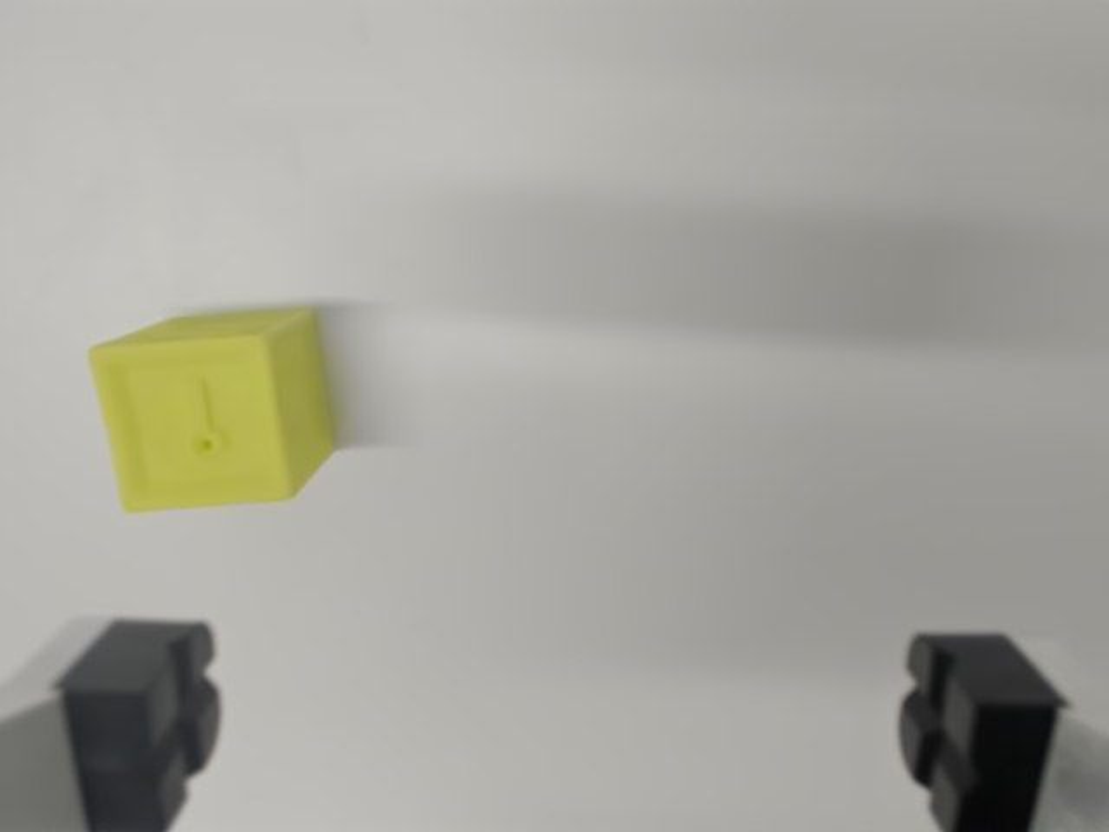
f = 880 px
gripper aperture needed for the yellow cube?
About 2.8 inches.
